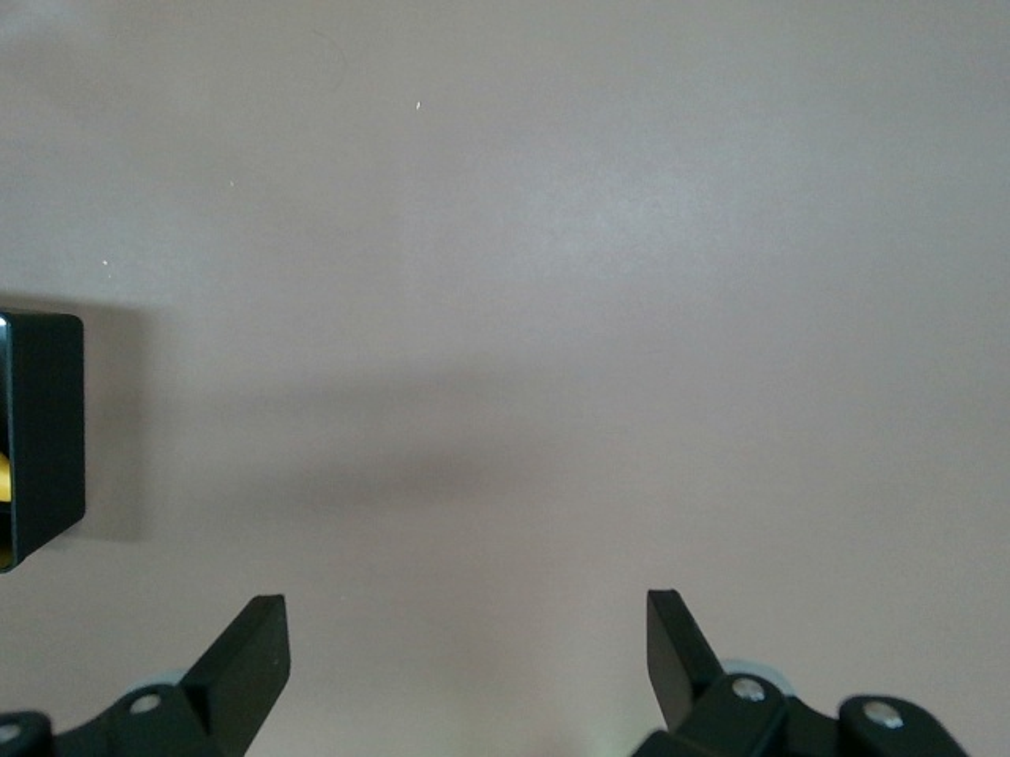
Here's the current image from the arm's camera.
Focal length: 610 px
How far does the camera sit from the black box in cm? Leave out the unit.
56.0
